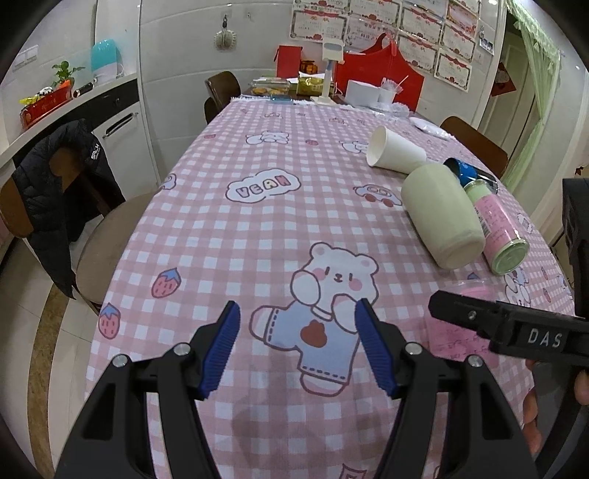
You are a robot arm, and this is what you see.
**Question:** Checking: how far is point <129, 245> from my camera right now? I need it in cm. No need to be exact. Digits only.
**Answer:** 19

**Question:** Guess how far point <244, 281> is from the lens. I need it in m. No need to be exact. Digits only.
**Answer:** 0.18

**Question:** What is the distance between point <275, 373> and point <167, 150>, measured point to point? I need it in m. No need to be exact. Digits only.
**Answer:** 1.50

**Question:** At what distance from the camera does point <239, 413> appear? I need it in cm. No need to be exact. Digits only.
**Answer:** 11

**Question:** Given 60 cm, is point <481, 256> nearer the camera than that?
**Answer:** yes

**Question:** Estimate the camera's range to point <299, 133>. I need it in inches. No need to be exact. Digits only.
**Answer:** 16

